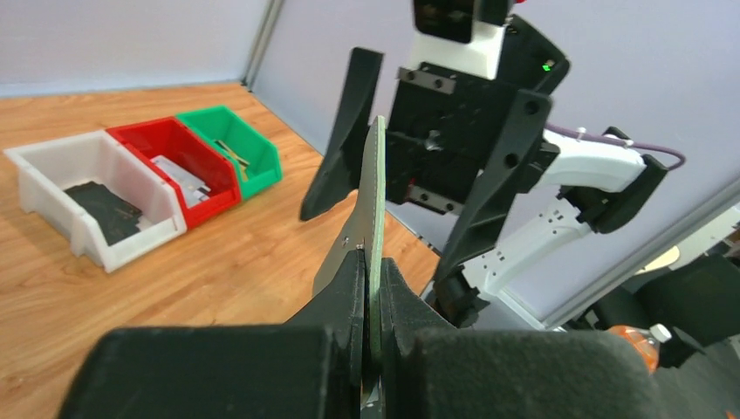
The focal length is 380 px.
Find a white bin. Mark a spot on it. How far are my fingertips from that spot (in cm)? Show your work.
Where the fingertips would meet: at (374, 260), depth ≈ 14.9 cm
White bin: at (60, 163), depth ≈ 49.9 cm
Ahead = object depth - fingertip depth = 49.9 - 14.9 = 35.0 cm
Right of the fingertips ≈ -42.3 cm
Down from the fingertips ≈ -8.5 cm
Distance = √(ahead² + right² + down²) = √(35.0² + (-42.3)² + (-8.5)²) = 55.6 cm
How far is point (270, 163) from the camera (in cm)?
73.9
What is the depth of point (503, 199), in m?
0.228
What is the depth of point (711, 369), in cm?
338.8
